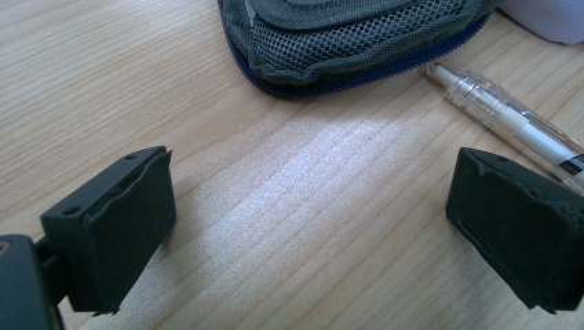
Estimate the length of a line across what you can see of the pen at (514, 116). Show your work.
Physical size ≈ 1.4 cm
Edge pixels: (500, 136), (524, 104)
Size in the image = sqrt((524 - 500)^2 + (136 - 104)^2) = 40 px
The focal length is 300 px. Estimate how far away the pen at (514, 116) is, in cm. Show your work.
Depth = focal length * physical size / size in the image = 300 * 1.4 / 40 = 10.5 cm
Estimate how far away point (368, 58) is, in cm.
9.8
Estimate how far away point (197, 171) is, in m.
0.10
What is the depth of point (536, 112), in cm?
11.5
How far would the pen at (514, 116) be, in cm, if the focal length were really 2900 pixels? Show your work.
Depth = focal length * physical size / size in the image = 2900 * 1.4 / 40 = 101.5 cm
